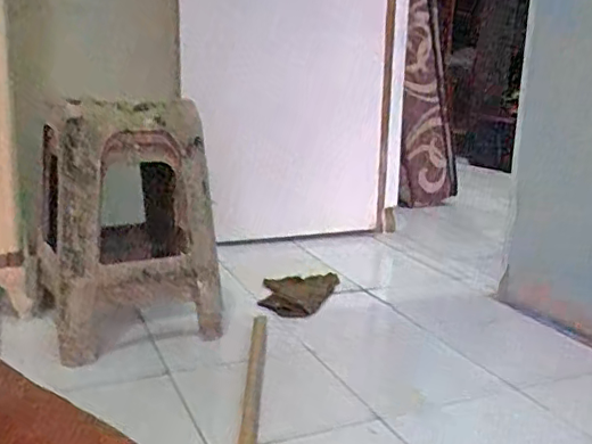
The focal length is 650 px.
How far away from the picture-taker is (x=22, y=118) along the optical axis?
150.3 cm

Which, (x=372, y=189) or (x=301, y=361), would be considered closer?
(x=301, y=361)

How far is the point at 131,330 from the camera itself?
148.3cm

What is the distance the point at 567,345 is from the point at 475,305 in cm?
29.5

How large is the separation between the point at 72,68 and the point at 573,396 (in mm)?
1240

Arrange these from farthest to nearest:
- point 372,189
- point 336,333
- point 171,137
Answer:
point 372,189 → point 336,333 → point 171,137

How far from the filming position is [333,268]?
83.65 inches

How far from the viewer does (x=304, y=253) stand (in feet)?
7.234

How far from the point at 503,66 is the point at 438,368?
1500 mm

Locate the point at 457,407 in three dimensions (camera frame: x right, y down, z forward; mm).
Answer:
(332, 381, 1335)

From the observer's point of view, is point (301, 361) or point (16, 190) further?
point (16, 190)

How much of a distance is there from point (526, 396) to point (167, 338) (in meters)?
0.773

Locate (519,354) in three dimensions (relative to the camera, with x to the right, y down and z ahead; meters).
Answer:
(0.524, 0.310, 1.511)

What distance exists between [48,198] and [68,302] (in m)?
0.269

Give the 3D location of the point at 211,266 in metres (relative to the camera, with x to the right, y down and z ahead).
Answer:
(-0.193, 0.103, 1.494)

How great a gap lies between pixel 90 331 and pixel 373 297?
2.570ft

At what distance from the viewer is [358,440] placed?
1088 mm

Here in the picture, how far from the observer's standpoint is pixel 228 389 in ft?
4.334

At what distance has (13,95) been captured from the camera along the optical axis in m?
1.476

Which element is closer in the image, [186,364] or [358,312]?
[186,364]

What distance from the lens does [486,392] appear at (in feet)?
4.408

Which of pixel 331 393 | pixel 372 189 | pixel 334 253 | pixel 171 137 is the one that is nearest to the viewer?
pixel 331 393

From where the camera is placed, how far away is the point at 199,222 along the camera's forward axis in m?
1.479
